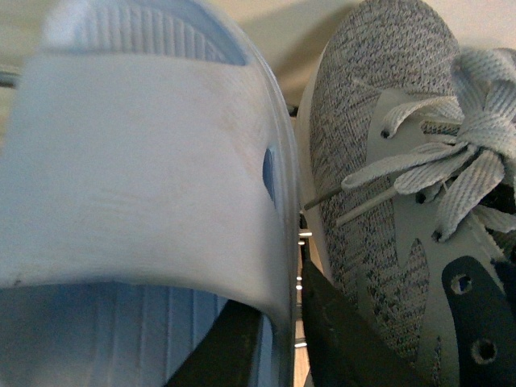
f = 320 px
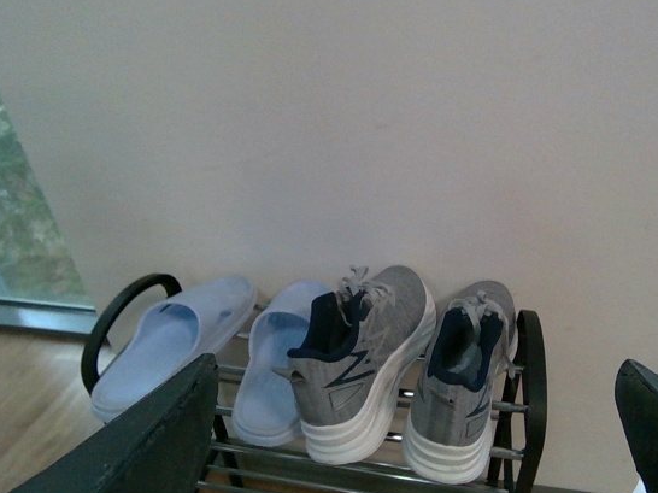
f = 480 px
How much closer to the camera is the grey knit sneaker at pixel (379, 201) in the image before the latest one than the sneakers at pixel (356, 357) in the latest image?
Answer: 35.6cm
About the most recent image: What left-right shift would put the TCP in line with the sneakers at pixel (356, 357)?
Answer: Left by 3.0cm
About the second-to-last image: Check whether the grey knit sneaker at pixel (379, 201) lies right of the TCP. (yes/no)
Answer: Yes
